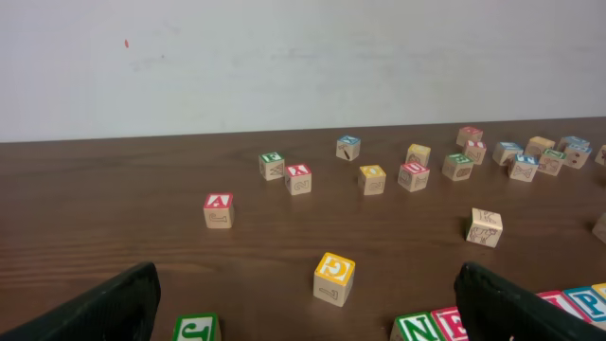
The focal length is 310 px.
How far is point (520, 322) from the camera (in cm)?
6.5
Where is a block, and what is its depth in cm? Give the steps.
Location: (333, 275)
Endpoints: (326, 300), (340, 256)
Span in pixels = √((340 - 326)² + (300 - 256)²) = 46 px
Actual span ≈ 4.2 cm
Depth = focal length · actual span / span in pixels = 310 · 4.2 / 46 = 28.3 cm
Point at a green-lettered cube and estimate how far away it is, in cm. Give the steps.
Location: (196, 328)
Endpoints: (175, 326), (218, 326)
Span in pixels = 218 - 175 = 43 px
Actual span ≈ 3.2 cm
Depth = focal length · actual span / span in pixels = 310 · 3.2 / 43 = 23.1 cm
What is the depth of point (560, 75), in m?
0.647
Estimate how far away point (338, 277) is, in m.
0.270
